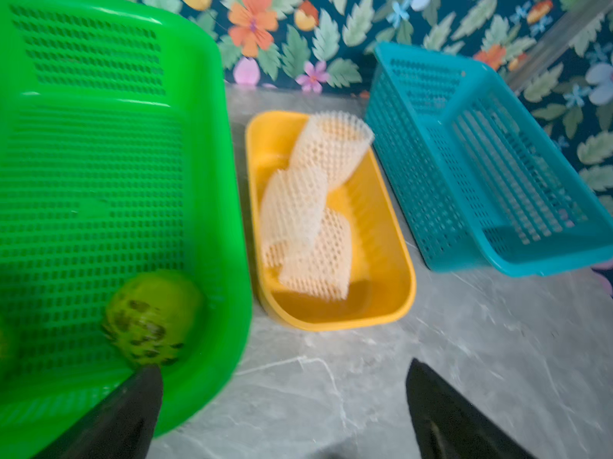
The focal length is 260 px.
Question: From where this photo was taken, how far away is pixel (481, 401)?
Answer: Its depth is about 12.1 inches.

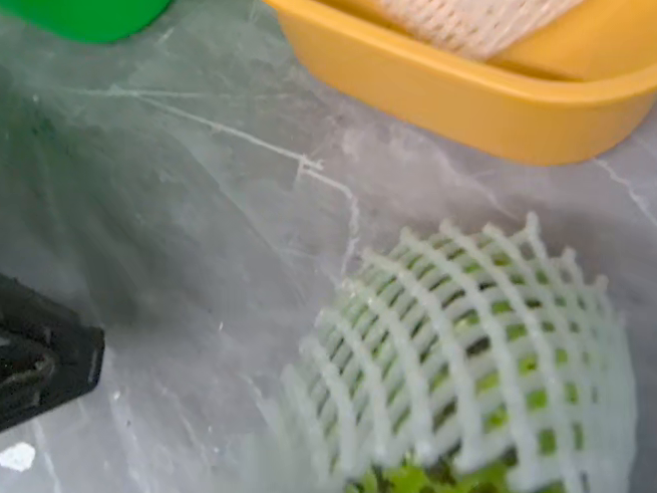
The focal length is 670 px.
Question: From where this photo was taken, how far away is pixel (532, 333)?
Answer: Its depth is about 6.2 inches.

